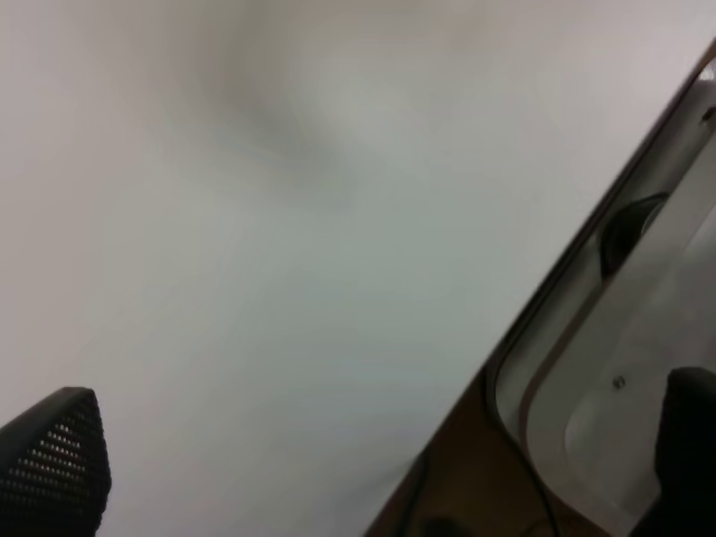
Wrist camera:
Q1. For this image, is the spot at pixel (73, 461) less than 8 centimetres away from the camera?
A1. No.

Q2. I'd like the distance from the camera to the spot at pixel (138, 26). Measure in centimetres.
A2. About 37.6 centimetres.

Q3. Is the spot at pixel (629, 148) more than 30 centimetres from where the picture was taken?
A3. Yes.

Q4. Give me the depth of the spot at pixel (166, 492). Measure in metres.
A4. About 0.373 metres.

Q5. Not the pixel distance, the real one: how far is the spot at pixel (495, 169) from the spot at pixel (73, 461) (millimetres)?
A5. About 300 millimetres.

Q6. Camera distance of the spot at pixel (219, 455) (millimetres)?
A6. About 373 millimetres.

